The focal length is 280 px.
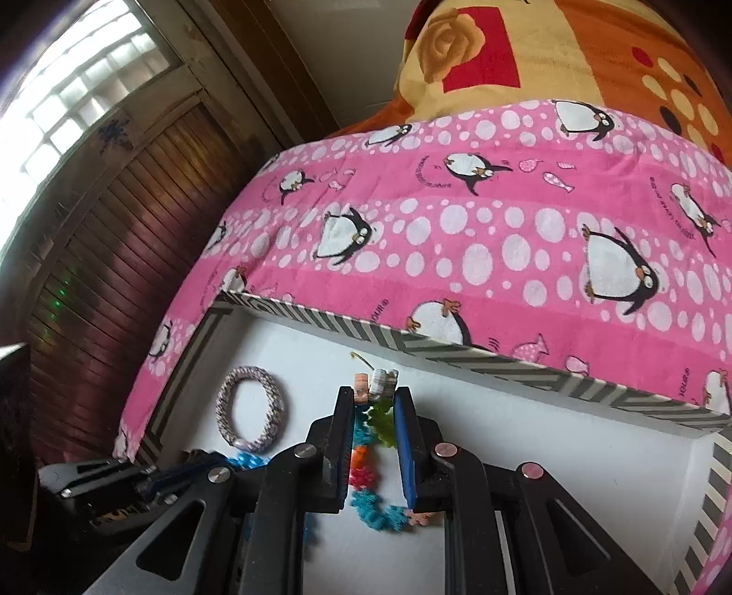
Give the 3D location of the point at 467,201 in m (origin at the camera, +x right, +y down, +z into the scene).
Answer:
(0.066, -0.082, 0.167)

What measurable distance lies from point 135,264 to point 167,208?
0.105m

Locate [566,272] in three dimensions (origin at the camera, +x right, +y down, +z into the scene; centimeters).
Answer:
(10.8, -2.9, 12.5)

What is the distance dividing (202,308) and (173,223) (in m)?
0.259

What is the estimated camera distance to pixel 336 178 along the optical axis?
24.8 centimetres

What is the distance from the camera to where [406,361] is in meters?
0.138

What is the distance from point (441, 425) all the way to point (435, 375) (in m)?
0.025

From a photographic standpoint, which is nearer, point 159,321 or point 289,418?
point 289,418

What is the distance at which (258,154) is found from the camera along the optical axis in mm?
459

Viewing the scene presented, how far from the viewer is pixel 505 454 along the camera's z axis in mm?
106

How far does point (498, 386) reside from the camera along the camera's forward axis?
4.58 inches

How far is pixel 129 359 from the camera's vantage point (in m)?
0.338

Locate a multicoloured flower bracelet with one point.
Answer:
(378, 504)

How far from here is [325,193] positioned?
0.244 metres

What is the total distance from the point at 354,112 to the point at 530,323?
615 mm

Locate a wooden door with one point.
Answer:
[115,229]

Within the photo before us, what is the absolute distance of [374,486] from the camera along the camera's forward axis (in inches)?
4.70

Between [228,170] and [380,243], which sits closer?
[380,243]

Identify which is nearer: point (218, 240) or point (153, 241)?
point (218, 240)
